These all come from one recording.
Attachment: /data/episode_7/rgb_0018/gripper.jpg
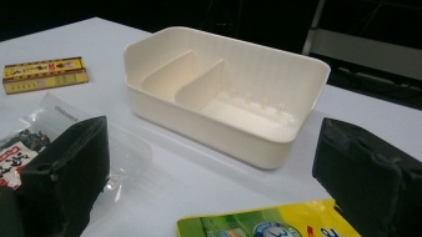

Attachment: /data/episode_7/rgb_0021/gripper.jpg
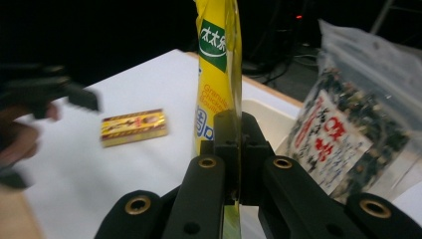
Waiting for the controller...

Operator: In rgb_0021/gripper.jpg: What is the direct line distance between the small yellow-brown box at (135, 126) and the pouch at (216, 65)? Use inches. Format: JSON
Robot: {"estimate_in": 13.8}
